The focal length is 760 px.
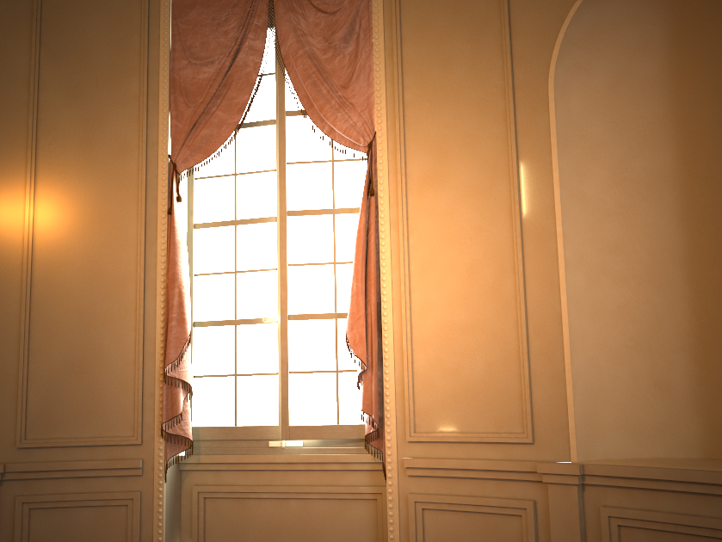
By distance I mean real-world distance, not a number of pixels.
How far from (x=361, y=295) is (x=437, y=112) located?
1.07 m

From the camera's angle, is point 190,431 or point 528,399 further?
point 190,431

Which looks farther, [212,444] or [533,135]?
[212,444]

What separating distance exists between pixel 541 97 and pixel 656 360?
138 centimetres

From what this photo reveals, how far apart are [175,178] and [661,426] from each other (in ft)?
9.93

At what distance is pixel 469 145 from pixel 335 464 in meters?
1.93

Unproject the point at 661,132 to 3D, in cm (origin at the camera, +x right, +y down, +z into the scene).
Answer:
(147, -67, 373)

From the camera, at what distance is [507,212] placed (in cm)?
382

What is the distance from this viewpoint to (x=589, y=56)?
3803mm

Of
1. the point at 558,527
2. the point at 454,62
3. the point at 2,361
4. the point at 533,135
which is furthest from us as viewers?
the point at 2,361

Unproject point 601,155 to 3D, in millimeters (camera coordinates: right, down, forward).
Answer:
(1190, -571, 3774)

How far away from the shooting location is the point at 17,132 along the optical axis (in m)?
4.62

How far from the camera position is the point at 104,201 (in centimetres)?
461

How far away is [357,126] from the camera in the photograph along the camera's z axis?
4375 mm

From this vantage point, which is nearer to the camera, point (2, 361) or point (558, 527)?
point (558, 527)

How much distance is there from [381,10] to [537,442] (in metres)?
2.55

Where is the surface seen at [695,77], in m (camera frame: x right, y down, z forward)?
(1.59, -0.92, 3.64)

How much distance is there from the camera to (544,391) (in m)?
3.58

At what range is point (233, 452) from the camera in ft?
14.8

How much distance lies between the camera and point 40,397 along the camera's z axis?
14.4 feet

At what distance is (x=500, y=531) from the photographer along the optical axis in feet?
12.0

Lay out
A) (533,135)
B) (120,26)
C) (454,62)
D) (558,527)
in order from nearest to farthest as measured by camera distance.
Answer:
(558,527)
(533,135)
(454,62)
(120,26)

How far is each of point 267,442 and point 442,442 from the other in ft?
3.77
